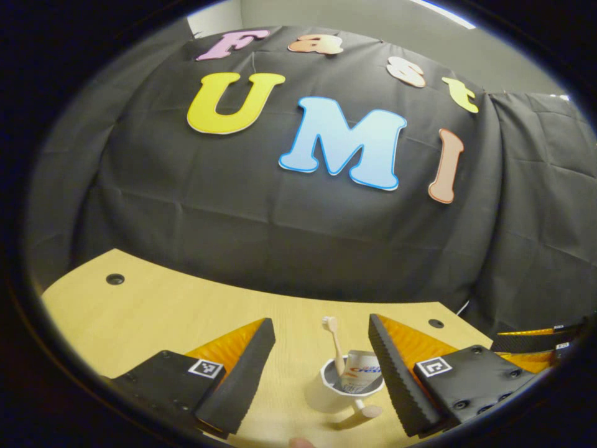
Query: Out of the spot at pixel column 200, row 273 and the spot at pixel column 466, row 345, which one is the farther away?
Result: the spot at pixel column 200, row 273
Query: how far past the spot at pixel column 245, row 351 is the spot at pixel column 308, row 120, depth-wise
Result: roughly 21.4 inches
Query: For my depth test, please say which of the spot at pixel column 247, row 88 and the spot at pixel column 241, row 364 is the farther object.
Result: the spot at pixel column 247, row 88
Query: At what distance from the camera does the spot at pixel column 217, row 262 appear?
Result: roughly 26.4 inches
